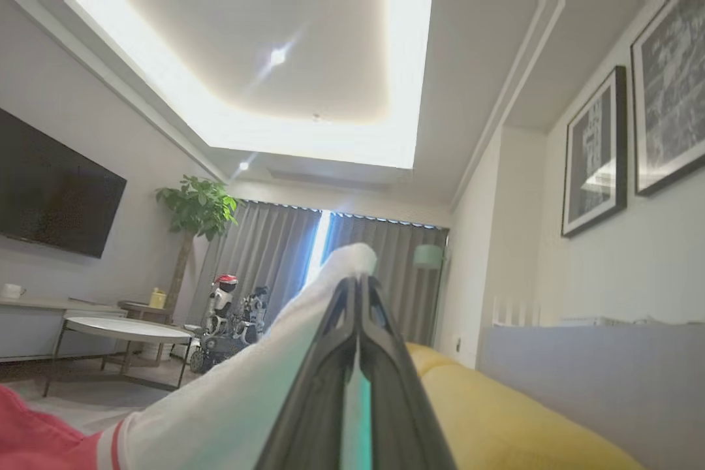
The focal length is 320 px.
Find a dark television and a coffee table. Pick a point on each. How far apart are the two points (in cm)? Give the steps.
Dark television: at (21, 177), depth ≈ 200.9 cm
Coffee table: at (126, 328), depth ≈ 203.9 cm
Offset in the image plane ≈ 121.6 cm
Depth offset = 203.9 − 200.9 = 3.0 cm
Distance = √(offset in the image plane² + depth offset²) = √(121.6² + 3.0²) = 121.6 cm
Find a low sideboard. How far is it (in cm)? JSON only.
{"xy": [2, 326], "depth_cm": 180.5}
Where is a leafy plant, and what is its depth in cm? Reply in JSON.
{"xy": [198, 205], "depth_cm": 343.8}
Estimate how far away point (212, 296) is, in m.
3.80
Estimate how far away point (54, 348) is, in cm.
214.1
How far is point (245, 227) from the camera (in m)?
4.34
